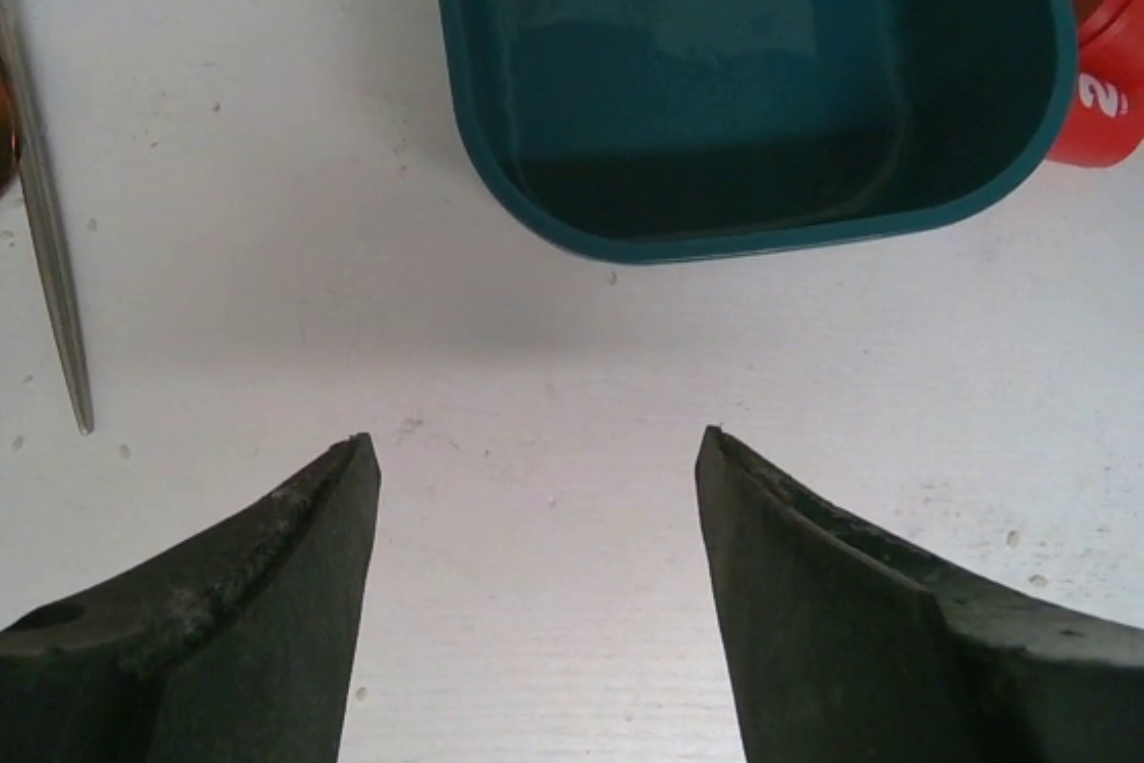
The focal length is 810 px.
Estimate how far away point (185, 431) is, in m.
0.272
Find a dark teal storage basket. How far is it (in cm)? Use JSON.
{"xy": [726, 42], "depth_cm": 27.5}
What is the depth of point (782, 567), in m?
0.098
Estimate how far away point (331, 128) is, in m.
0.279
